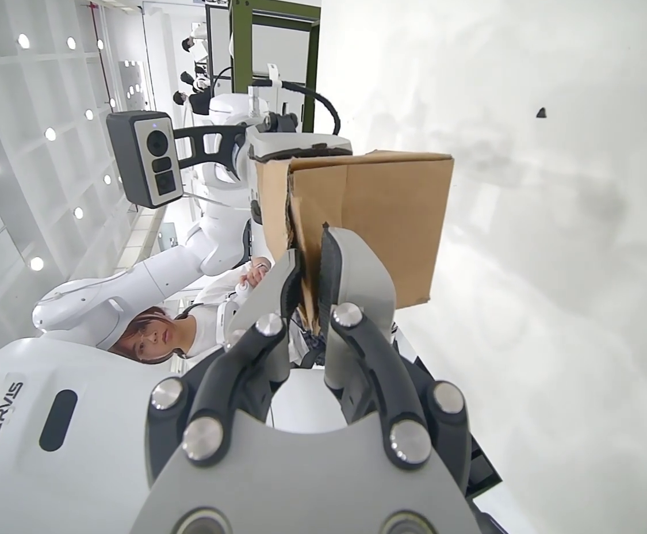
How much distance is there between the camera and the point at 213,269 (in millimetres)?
547

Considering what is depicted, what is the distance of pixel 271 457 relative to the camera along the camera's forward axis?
0.056 m

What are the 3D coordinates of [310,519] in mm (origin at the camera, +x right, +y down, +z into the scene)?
(-2, 44, 47)

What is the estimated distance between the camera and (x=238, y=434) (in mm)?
59

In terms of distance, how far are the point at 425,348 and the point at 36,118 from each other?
18.585 feet

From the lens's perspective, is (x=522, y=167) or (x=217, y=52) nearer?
(x=522, y=167)

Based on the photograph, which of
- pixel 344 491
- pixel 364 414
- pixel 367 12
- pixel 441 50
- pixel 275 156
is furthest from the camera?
pixel 367 12

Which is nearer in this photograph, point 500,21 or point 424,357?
point 500,21

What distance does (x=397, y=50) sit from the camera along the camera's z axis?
302 millimetres

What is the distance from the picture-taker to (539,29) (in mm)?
161

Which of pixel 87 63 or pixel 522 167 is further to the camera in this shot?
pixel 87 63

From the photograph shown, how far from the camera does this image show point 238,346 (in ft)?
0.262

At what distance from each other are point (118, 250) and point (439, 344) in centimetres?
642.3

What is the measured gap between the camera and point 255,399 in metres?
0.078

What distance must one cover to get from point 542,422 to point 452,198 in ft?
0.689

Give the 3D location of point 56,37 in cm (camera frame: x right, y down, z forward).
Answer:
(-419.4, -355.8, 347.5)

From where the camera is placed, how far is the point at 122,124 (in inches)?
6.52

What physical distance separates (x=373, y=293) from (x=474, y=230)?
205 millimetres

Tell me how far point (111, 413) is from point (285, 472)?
39.8 cm

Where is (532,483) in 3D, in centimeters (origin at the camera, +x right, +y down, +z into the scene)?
(18.4, 19.1, 22.8)

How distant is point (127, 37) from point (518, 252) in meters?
6.987

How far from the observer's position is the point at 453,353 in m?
0.309

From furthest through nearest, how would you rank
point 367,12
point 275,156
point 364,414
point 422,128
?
1. point 367,12
2. point 422,128
3. point 275,156
4. point 364,414
